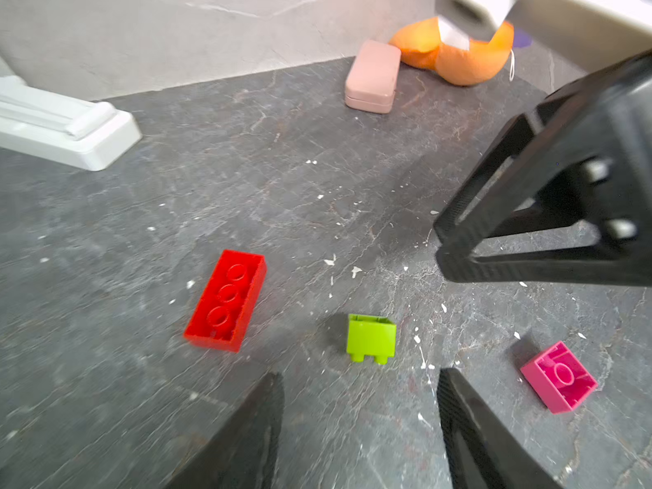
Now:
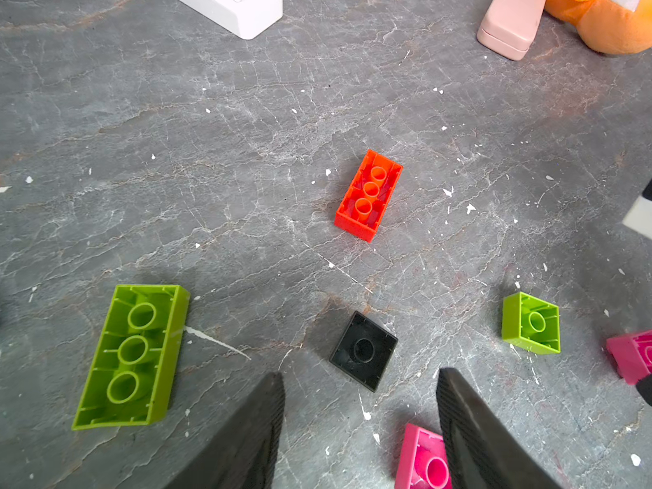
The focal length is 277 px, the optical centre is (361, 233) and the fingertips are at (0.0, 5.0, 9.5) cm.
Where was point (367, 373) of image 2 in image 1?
out of view
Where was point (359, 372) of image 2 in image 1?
out of view
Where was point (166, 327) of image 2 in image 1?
out of view
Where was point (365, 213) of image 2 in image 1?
[220, 323]
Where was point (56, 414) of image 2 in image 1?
out of view
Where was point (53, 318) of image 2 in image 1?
out of view
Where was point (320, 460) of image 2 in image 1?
out of view
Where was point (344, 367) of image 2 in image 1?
out of view
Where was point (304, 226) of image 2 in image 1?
[159, 358]
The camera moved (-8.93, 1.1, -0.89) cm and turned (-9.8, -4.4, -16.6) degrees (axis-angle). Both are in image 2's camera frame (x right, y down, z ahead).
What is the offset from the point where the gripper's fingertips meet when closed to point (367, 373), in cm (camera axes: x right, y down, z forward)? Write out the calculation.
Same point in image 1: out of view, so can't triangulate
Estimated depth ≈ 16.2 cm
Right of the camera ≈ 0.3 cm
Down from the camera ≈ 7.7 cm
Offset = (right, down, depth) − fingertips = (0.3, 7.7, 16.2) − (0.0, 5.0, 9.5) = (0.3, 2.7, 6.7) cm
Would the fingertips close on that exact spot? no
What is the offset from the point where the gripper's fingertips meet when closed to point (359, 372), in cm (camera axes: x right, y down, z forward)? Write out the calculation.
Same point in image 1: out of view, so can't triangulate
Estimated depth ≈ 16.1 cm
Right of the camera ≈ -0.2 cm
Down from the camera ≈ 7.6 cm
Offset = (right, down, depth) − fingertips = (-0.2, 7.6, 16.1) − (0.0, 5.0, 9.5) = (-0.2, 2.6, 6.6) cm
Would the fingertips close on that exact spot? no
